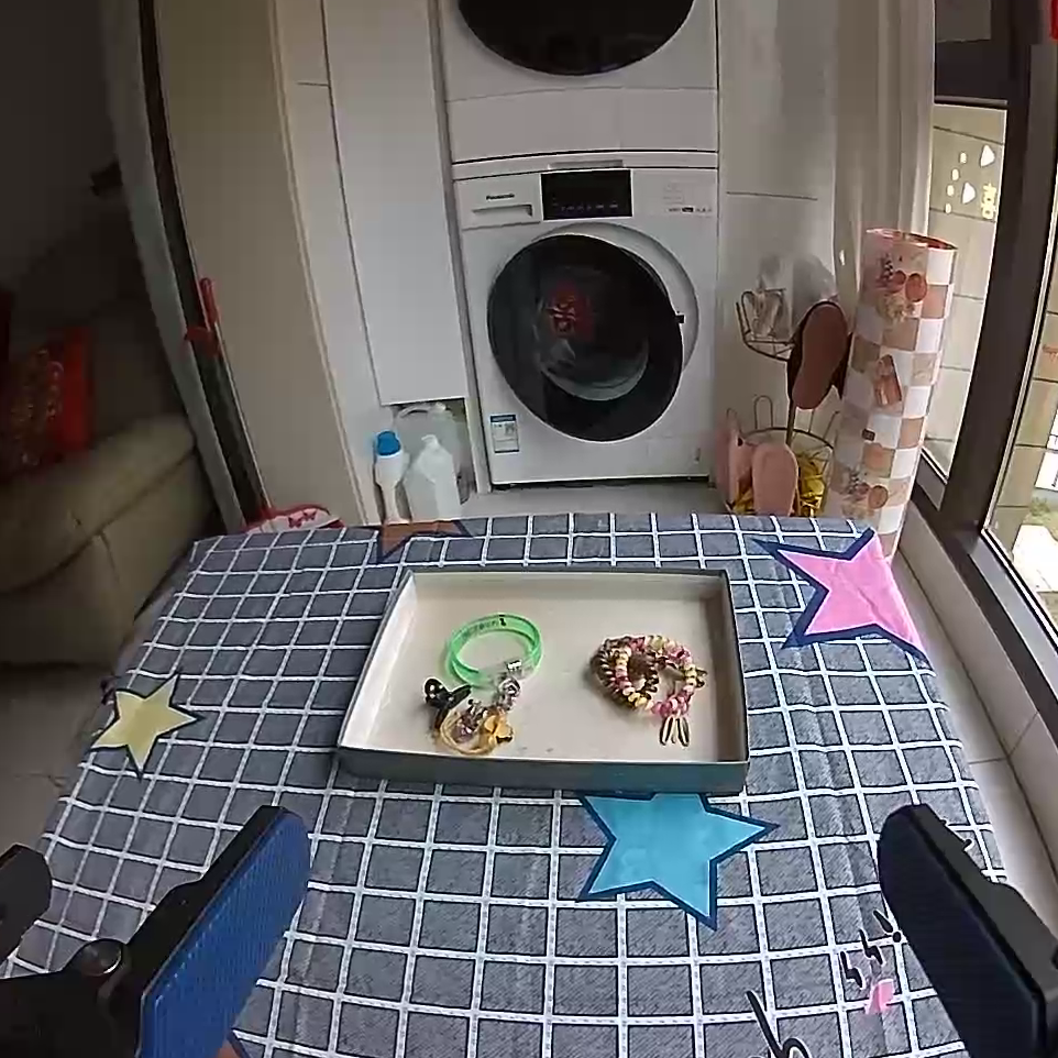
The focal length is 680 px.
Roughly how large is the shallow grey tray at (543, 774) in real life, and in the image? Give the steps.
Real size ≈ 30.4 cm
Edge pixels: (361, 678), (741, 681)
Size in the image = sqrt((741 - 361)^2 + (681 - 678)^2) = 380 px
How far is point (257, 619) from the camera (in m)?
0.62
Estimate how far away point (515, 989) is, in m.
0.36
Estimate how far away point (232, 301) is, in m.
1.12
